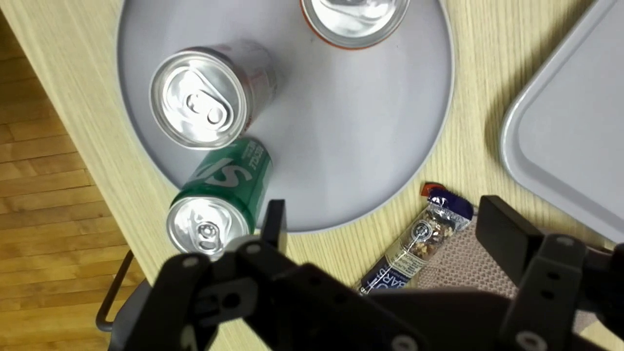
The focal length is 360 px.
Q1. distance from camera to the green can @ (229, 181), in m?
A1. approx. 0.234 meters

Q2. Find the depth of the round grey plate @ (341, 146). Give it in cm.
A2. approx. 31.2 centimeters

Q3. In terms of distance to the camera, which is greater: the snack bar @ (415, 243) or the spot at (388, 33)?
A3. the snack bar @ (415, 243)

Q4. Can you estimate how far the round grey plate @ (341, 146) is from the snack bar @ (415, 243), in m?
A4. approx. 0.113 meters

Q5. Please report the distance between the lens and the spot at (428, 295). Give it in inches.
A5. approx. 3.6 inches

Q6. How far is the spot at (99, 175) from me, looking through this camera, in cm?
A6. approx. 33.5 centimeters

